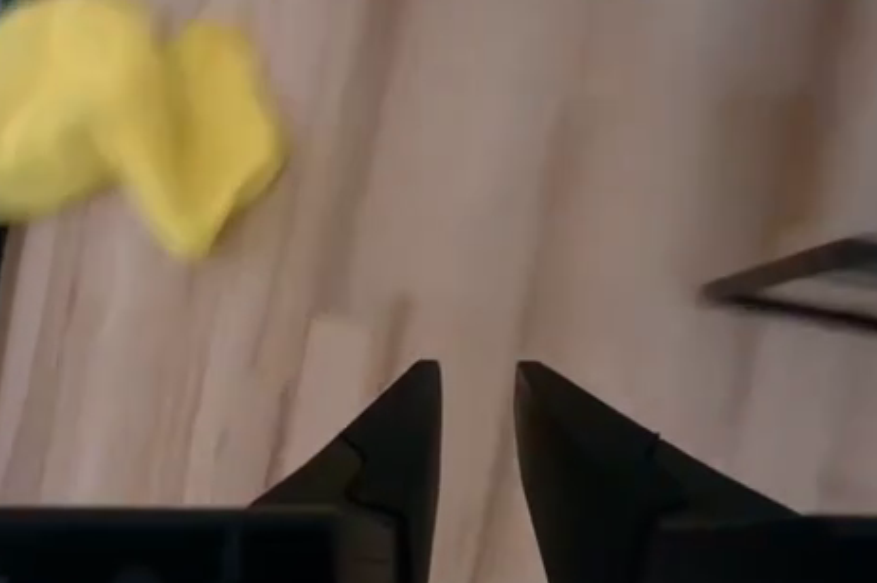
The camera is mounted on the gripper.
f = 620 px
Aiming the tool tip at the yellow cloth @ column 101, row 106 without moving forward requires 8.3in left and 1.3in up.
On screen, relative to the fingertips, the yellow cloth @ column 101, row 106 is higher.
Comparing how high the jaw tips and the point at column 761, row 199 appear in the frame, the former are lower.
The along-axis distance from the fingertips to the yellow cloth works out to 11.5in.
